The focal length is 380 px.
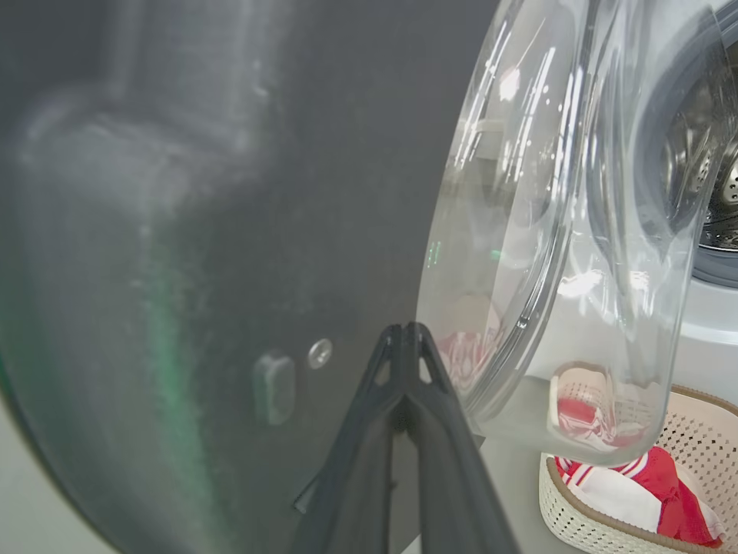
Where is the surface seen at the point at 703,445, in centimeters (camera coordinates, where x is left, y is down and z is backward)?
(-46.5, 23.8, -47.6)

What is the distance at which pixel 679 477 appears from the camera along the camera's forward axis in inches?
19.76

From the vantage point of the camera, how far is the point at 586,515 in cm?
36.9

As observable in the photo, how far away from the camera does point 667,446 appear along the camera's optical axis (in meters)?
0.509

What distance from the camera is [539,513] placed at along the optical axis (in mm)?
486

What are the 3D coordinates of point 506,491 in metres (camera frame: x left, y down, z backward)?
(-0.190, 0.297, -0.513)

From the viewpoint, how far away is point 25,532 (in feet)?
1.691

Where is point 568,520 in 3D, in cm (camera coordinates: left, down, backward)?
(-21.7, 26.8, -39.7)

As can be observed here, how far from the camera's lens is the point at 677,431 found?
49.4 centimetres

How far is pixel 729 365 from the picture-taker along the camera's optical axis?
17.25 inches

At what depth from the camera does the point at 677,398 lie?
1.554ft

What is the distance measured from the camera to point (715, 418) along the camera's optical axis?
45.8 cm
